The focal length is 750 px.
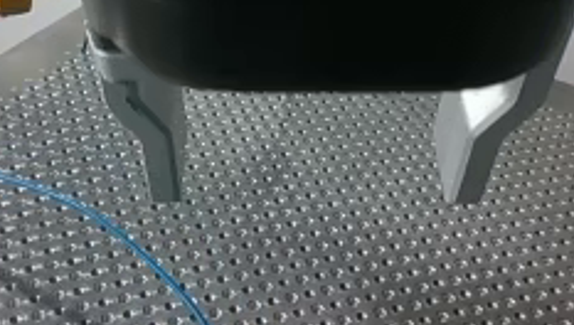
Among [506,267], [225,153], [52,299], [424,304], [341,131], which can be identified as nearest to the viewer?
[52,299]

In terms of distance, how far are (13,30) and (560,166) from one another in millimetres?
1461

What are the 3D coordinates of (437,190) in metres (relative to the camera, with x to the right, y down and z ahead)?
(0.129, 0.024, 0.652)

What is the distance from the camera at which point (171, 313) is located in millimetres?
509

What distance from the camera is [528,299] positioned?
56.6cm

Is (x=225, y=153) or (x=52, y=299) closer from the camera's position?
(x=52, y=299)

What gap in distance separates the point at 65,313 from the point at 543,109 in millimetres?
522

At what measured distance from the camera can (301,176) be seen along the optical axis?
2.111 ft

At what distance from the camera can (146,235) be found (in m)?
0.564

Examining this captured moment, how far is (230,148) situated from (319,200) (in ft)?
0.317

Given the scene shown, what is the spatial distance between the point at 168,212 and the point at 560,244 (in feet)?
1.038

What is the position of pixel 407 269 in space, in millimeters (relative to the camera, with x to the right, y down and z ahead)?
(91, 81, 573)

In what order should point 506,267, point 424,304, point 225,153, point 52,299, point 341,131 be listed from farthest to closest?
1. point 341,131
2. point 225,153
3. point 506,267
4. point 424,304
5. point 52,299

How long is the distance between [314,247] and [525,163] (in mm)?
241

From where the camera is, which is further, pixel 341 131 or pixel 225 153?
pixel 341 131

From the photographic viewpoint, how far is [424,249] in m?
0.592

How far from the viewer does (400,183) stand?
2.141 feet

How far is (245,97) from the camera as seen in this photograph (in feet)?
2.381

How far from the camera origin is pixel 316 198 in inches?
24.59

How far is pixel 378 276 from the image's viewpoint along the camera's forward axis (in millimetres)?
563

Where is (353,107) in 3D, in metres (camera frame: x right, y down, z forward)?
(0.065, -0.055, 0.738)

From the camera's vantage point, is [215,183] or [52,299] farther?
[215,183]

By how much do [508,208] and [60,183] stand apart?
375mm
